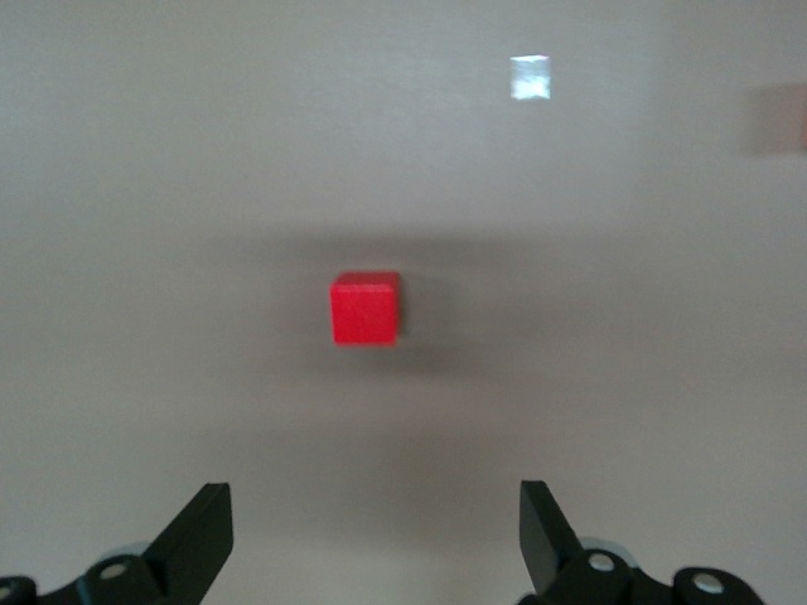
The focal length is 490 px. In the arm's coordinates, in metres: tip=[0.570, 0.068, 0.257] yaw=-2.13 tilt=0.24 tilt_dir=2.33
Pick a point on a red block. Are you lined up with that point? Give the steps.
Red block: at (366, 314)
Spot straight below the gripper: (413, 285)
Gap right in the image: about -0.033 m
Gap up in the image: about -0.010 m
Image right, in the arm's axes = (cos(yaw), sin(yaw)) = (cos(-2.13), sin(-2.13)) = (-0.531, -0.848)
Image up, in the arm's axes = (-sin(yaw), cos(yaw)) = (0.848, -0.531)
Move = gap right * image right + gap up * image up = -0.033 * (-0.531, -0.848) + (-0.010) * (0.848, -0.531) = (0.009, 0.033) m
Target = tip + move = (0.570, 0.068) + (0.009, 0.033) = (0.579, 0.101) m
Distance to move = sqrt(0.009^2 + 0.033^2) = 0.034 m
Lined up (within 0.02 m)? 0.034 >= 0.02, so no
